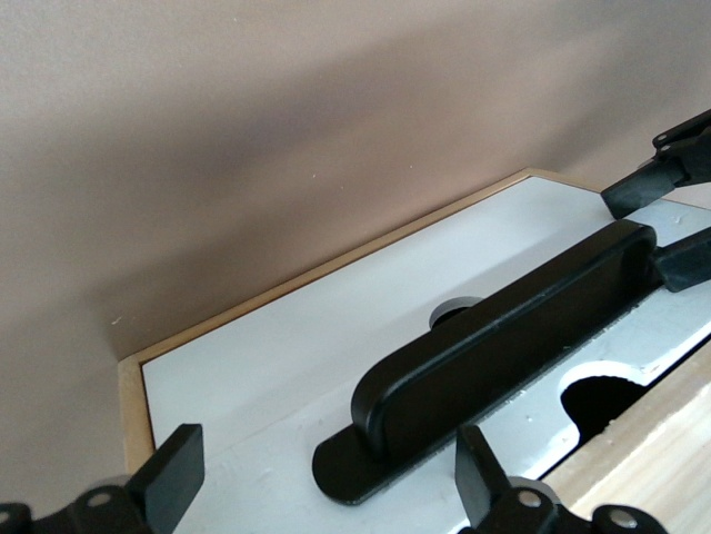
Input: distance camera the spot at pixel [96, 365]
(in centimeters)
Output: Approximately 24.6 cm.
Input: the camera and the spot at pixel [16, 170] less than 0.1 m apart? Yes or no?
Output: no
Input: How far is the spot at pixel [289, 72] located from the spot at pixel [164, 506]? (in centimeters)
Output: Close to 21.3 cm.
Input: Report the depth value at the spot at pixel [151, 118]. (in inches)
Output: Depth: 8.4 in.
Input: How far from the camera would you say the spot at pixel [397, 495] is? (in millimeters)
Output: The camera is 169 mm from the spot at pixel [397, 495].
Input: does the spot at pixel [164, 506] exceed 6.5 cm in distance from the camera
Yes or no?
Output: yes
